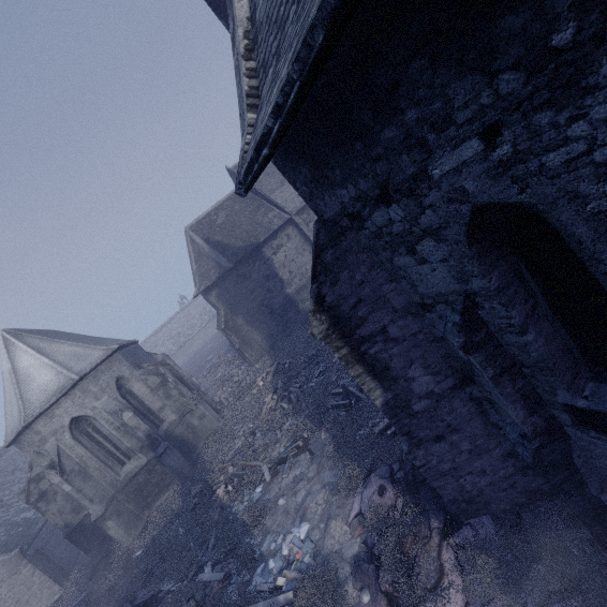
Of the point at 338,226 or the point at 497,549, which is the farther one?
the point at 497,549

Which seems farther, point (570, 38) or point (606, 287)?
point (606, 287)

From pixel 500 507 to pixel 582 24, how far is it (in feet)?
22.3

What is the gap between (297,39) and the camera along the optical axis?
237 cm

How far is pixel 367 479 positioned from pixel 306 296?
18.6 metres

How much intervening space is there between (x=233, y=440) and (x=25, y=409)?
32.3ft

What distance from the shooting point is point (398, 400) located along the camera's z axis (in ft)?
18.0

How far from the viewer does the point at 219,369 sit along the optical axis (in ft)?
117

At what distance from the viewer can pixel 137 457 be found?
1803cm

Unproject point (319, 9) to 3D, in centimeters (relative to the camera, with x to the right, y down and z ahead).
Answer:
(9, -169, 189)

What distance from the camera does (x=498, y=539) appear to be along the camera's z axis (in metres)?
5.76

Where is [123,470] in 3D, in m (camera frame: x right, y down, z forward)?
(-9.06, 8.38, 17.89)

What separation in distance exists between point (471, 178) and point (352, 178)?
1.38m

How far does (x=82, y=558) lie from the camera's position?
2099cm

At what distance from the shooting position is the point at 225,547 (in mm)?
10977

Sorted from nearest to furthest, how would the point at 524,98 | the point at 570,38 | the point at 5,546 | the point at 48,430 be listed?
1. the point at 570,38
2. the point at 524,98
3. the point at 48,430
4. the point at 5,546

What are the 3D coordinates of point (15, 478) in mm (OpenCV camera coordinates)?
(-22587, 13691, 27969)

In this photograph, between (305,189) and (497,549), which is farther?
(497,549)

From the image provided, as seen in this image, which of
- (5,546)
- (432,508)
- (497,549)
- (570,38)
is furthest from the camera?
(5,546)

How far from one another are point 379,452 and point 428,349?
5.40 m

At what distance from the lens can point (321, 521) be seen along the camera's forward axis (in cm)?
935

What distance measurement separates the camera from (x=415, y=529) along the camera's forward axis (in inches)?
269

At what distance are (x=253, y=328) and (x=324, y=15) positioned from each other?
2551 centimetres
